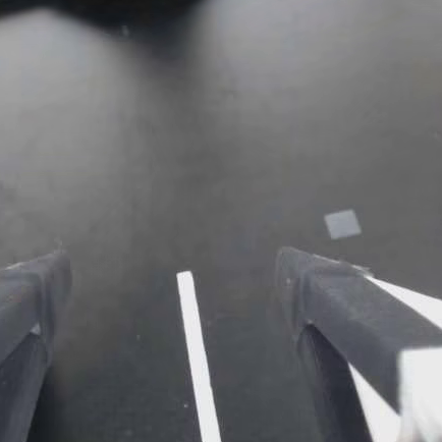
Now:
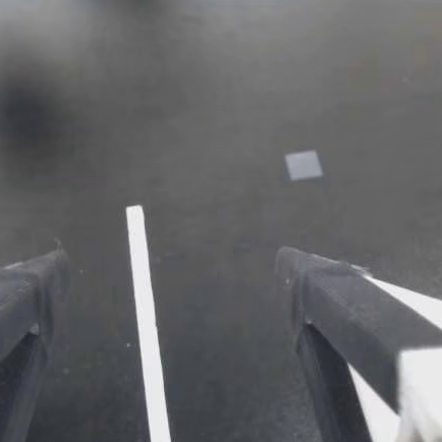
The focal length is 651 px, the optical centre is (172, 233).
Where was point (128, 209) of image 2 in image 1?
[178, 275]
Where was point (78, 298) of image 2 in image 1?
[137, 362]
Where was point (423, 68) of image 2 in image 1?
out of view
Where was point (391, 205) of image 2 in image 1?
[430, 258]
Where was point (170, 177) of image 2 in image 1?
[216, 243]
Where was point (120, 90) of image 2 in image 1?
[165, 163]
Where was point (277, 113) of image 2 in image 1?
[314, 176]
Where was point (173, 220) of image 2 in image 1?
[221, 283]
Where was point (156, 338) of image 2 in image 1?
[211, 398]
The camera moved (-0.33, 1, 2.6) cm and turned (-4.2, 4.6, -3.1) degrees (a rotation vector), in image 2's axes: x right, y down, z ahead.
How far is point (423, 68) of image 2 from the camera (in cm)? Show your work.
Same point in image 1: out of view, so can't triangulate
Depth by eye ≈ 40.9 cm
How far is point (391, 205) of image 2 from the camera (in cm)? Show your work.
Same point in image 1: (430, 258)
Lens distortion: small
With the camera's turn undone = (430, 258) rotated by (4.2, -4.6, 3.1) degrees = (371, 222)
Disparity in x = 371 - 391 = -20 px
Pixels from centre = 371 - 172 = 199 px
Depth = (focal length · move right - pixels from centre · move ahead) / disparity = (651 · (-0.33) - 199 · 2.6) / (-20) = (-214.83 - 517.4) / (-20) = -732.23 / (-20) = 36.6 cm
